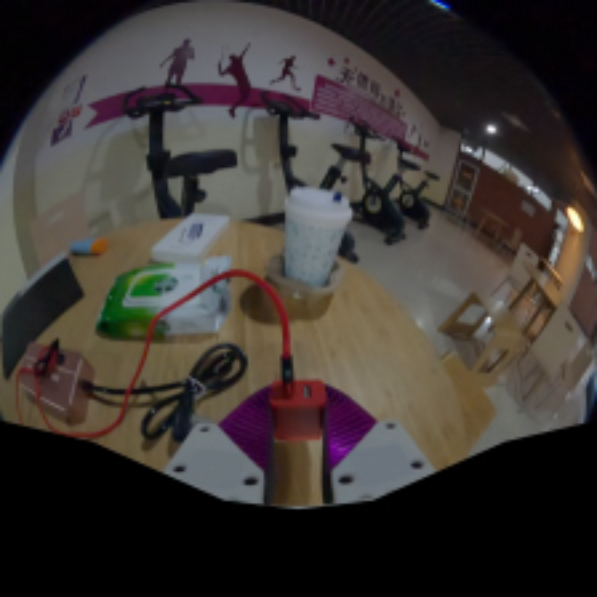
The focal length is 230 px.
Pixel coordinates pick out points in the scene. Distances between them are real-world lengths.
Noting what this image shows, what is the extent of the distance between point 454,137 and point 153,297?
7.851 meters

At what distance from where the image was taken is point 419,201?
3.458 meters

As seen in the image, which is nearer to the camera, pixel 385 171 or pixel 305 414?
pixel 305 414

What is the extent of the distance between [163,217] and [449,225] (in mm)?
5662

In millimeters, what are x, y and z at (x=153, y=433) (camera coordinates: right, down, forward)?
(-129, 120, 148)

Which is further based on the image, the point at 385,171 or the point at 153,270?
the point at 385,171

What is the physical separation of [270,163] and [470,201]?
255.76 inches

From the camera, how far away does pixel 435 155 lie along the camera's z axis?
506.6 cm

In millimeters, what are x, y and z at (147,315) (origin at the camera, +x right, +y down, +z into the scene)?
(-179, 22, 234)

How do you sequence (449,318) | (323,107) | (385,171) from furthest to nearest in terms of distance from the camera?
(385,171)
(323,107)
(449,318)

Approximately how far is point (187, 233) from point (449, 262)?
3.290 m

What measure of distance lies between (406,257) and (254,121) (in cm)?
219.9

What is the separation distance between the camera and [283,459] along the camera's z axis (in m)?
0.174

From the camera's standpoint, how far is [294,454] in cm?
17.9

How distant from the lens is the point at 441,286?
2153 mm

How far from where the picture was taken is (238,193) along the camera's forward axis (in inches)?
79.35

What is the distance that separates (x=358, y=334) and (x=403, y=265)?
7.660ft

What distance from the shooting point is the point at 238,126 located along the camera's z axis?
155.4 centimetres

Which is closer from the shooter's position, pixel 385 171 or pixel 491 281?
pixel 491 281

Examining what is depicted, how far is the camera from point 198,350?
0.835ft

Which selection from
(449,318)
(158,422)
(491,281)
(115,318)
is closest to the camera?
(158,422)

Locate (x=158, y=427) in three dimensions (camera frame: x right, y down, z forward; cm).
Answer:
(-12.5, 11.6, 15.4)

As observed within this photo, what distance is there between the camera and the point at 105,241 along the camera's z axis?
15.20 inches
